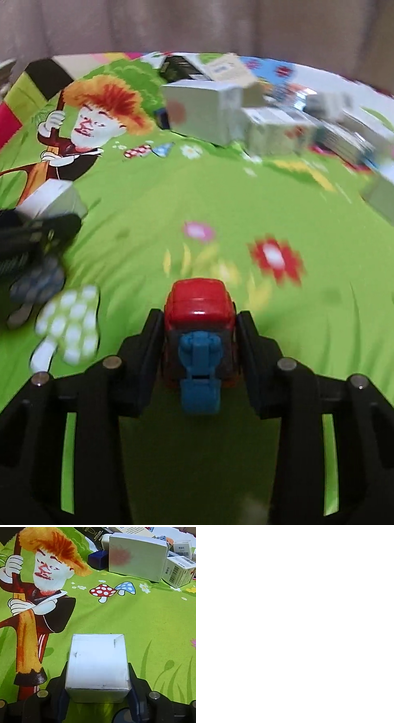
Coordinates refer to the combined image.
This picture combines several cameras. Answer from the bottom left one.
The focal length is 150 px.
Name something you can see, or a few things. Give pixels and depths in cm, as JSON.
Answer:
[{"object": "green cloth", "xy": [160, 615], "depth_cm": 17.4}]

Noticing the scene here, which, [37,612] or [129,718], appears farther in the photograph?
[37,612]

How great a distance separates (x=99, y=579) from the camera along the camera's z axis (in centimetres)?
22.1

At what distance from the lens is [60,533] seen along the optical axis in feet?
0.65

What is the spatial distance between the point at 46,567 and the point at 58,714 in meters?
0.17

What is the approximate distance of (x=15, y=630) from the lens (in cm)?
11.5

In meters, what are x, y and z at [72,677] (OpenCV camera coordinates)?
(-0.016, 0.033, 0.087)

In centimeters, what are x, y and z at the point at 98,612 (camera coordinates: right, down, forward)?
(0.0, -1.5, 17.1)

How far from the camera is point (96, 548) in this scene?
27.3cm

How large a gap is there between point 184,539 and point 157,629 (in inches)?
13.35

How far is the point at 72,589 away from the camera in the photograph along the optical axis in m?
0.20

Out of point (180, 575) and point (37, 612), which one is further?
point (180, 575)

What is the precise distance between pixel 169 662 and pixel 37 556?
20.0 centimetres

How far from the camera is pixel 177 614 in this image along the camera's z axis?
0.581 ft

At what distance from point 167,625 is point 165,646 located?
3.2cm

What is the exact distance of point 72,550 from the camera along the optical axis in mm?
219

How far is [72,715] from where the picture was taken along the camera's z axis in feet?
0.32

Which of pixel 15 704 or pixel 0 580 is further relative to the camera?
pixel 0 580
